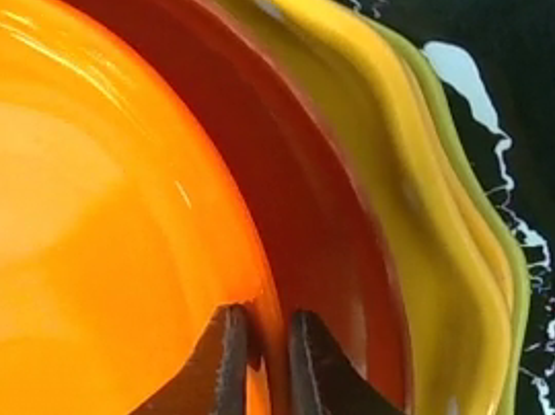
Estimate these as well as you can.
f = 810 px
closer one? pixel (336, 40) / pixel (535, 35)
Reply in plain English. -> Pixel (336, 40) is in front.
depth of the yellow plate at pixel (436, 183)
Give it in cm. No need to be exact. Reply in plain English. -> Around 14 cm.
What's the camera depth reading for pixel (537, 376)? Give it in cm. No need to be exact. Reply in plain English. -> I'd say 19 cm.
